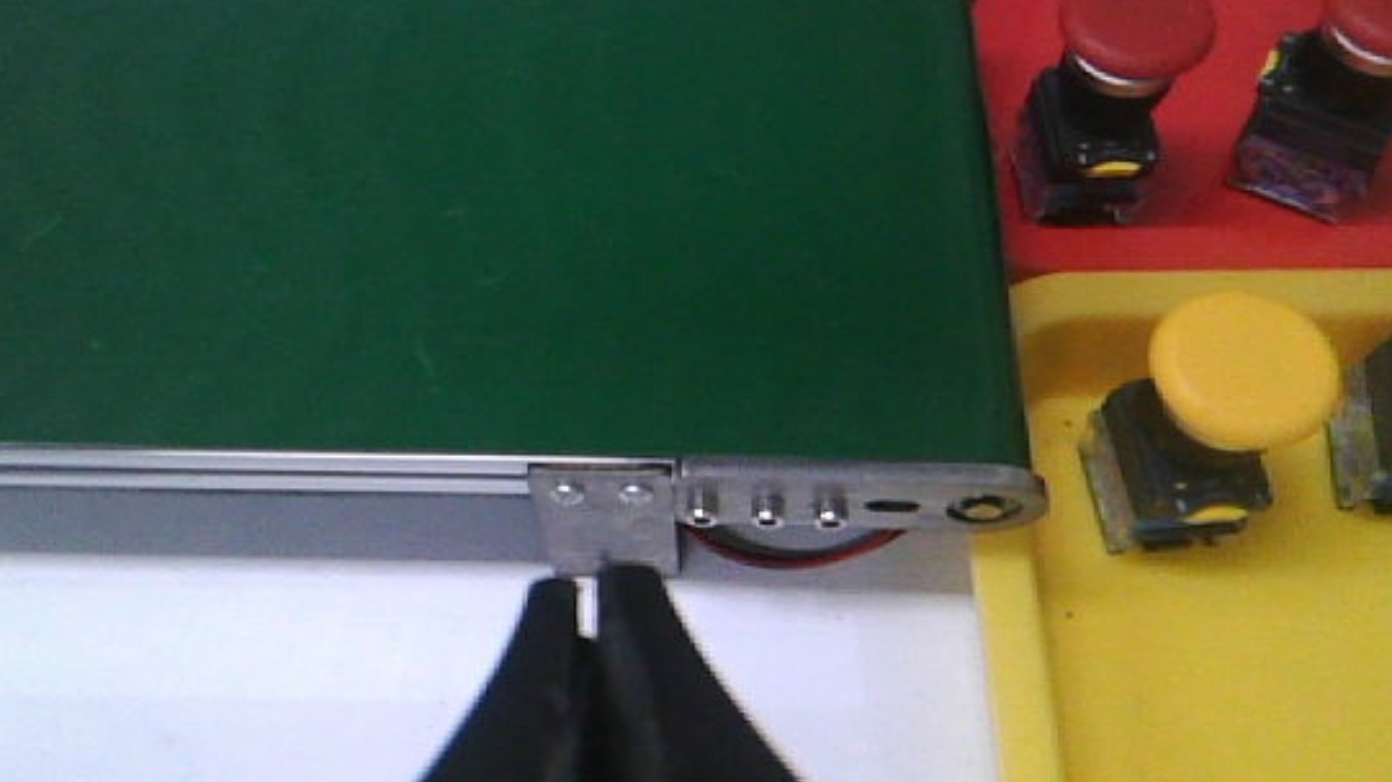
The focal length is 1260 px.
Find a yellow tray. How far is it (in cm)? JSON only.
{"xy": [1205, 703], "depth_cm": 30.3}
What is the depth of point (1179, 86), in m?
0.397
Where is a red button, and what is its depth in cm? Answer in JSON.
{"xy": [1138, 21], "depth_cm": 31.3}
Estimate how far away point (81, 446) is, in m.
0.288
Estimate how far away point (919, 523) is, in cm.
28.4
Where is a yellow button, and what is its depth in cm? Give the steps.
Location: (1246, 374)
Endpoints: (1158, 391), (1331, 348)
Size in pixels = sqrt((1331 - 1158)^2 + (391 - 348)^2) = 178 px
Physical size: about 3.6 cm
Distance from the camera = focal length * physical size / size in pixels = 1260 * 3.6 / 178 = 25.5 cm
